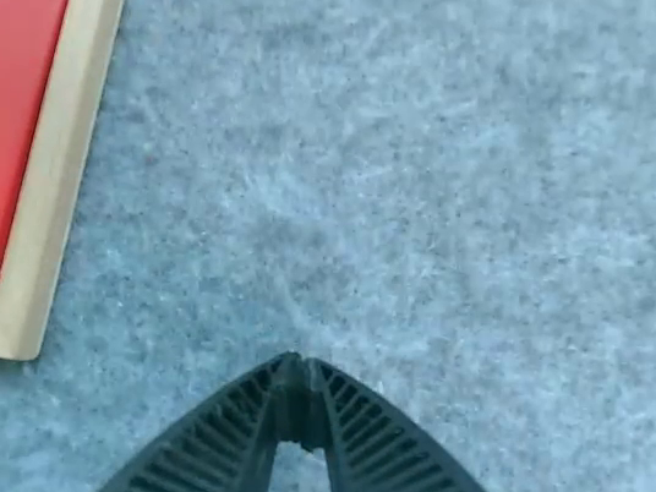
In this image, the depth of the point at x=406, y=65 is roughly 14.5 centimeters.
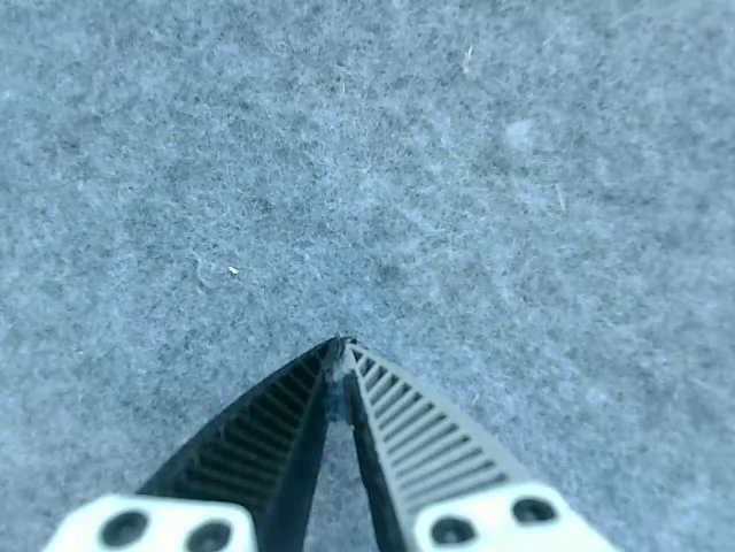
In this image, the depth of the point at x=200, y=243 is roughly 14.0 centimeters.
